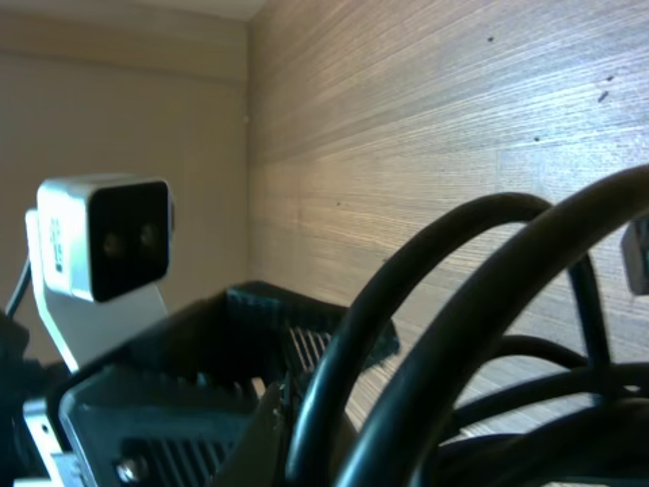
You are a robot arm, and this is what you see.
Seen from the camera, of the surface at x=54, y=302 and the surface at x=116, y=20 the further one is the surface at x=116, y=20.
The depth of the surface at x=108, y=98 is 759 millimetres.
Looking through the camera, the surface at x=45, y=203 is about 143 millimetres away.
